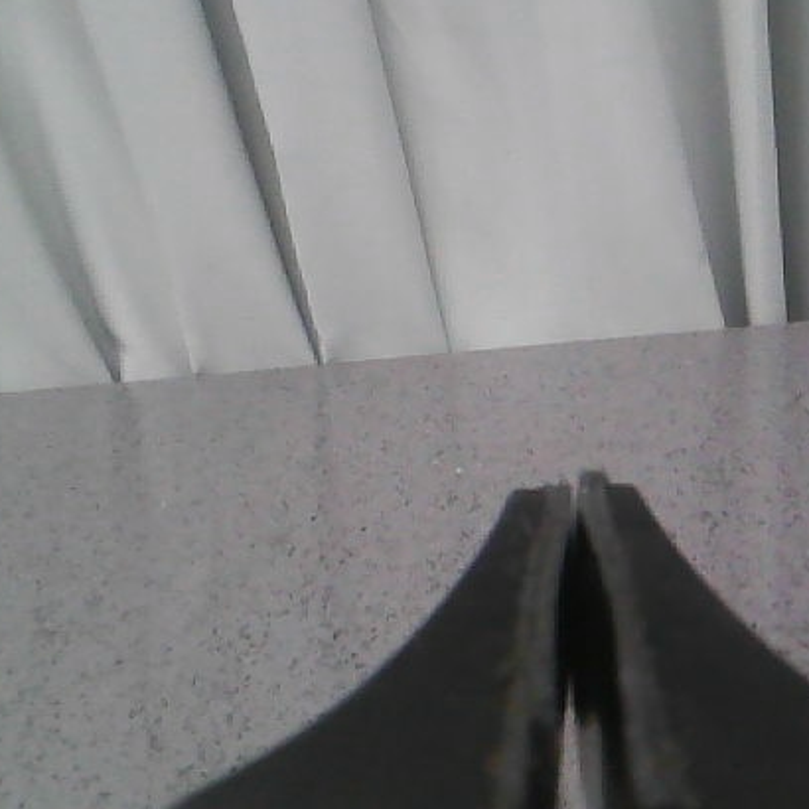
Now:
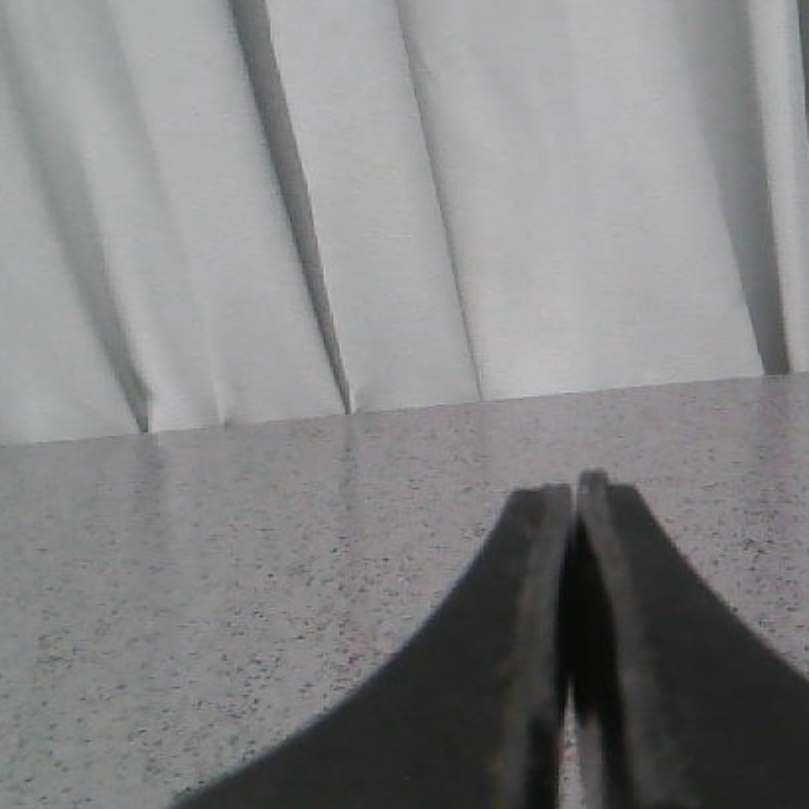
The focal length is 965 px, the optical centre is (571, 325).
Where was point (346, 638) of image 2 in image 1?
[329, 612]
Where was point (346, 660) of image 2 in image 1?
[330, 635]
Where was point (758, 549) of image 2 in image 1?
[713, 521]
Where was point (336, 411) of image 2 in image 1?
[307, 362]
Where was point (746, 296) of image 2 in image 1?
[708, 251]
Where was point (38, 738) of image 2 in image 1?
[44, 716]
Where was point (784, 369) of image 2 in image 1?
[743, 322]
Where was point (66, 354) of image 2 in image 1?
[34, 306]
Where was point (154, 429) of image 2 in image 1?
[127, 378]
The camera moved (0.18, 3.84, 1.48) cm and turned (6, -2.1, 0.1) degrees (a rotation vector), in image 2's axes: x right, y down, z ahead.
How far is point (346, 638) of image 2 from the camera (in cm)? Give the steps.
In image 1: (329, 612)
Lens distortion: small
With the camera's turn undone = (329, 612) rotated by (-6, 2.1, -0.1) degrees = (359, 723)
Disparity in y = 723 - 638 = 85 px
Pixels from centre = 723 - 325 = 398 px
Depth = (focal length · move down - pixels from centre · move ahead) / disparity = (965 · 3.84 - 398 · 1.48) / 85 = (3705.6 - 589.04) / 85 = 3116.56 / 85 = 36.7 cm
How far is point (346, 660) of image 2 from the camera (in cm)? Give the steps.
In image 1: (330, 635)
Lens distortion: small
With the camera's turn undone = (330, 635) rotated by (-6, 2.1, -0.1) degrees = (359, 748)
Disparity in y = 748 - 660 = 88 px
Pixels from centre = 748 - 325 = 423 px
Depth = (focal length · move down - pixels from centre · move ahead) / disparity = (965 · 3.84 - 423 · 1.48) / 88 = (3705.6 - 626.04) / 88 = 3079.56 / 88 = 35.0 cm
